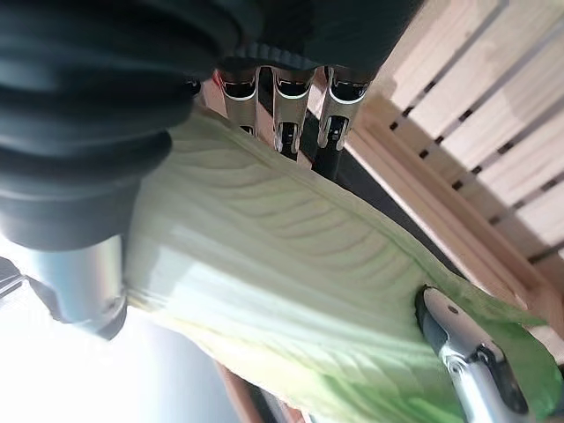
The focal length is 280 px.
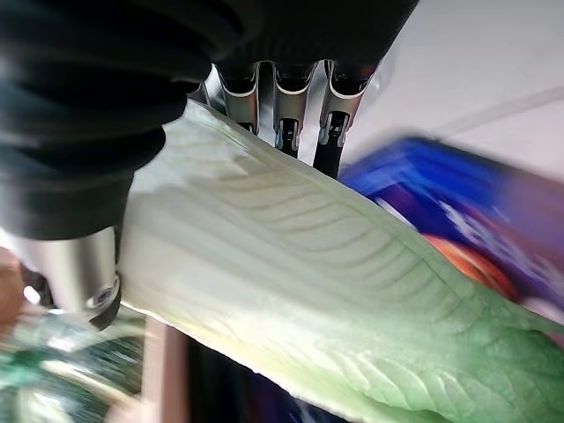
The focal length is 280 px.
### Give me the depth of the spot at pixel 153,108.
0.057 meters

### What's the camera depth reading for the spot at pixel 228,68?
0.099 meters

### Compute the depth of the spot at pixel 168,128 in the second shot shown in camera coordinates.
0.121 meters

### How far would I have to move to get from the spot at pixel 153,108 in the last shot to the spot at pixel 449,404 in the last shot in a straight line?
0.152 meters

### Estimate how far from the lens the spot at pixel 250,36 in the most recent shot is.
0.060 meters

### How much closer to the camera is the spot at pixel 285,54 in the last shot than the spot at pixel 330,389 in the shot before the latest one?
0.044 meters

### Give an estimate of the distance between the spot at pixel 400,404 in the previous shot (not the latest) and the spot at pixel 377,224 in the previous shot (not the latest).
0.077 meters

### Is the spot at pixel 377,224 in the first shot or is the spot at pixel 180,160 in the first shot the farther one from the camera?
the spot at pixel 377,224 in the first shot

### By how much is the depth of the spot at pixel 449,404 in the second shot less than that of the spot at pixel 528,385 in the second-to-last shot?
0.027 meters

